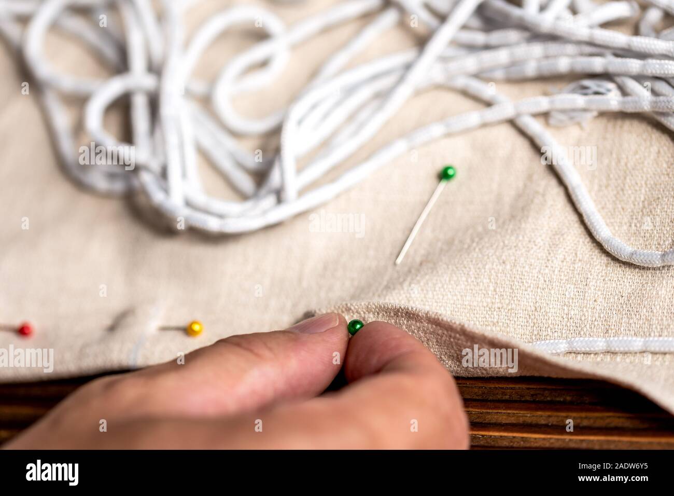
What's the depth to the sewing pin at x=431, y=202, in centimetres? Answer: 25.0cm.
